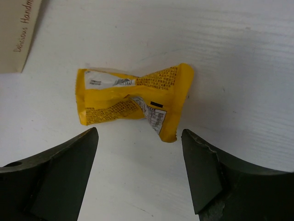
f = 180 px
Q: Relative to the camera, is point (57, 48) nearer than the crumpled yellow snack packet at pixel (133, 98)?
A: no
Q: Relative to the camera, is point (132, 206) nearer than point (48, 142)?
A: yes
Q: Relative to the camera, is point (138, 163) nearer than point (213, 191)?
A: no
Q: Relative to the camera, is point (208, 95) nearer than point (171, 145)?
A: yes
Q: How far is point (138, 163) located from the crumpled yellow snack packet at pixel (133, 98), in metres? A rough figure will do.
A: My estimate is 0.09 m.
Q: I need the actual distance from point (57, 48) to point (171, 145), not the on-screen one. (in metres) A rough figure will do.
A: Just about 0.17 m.
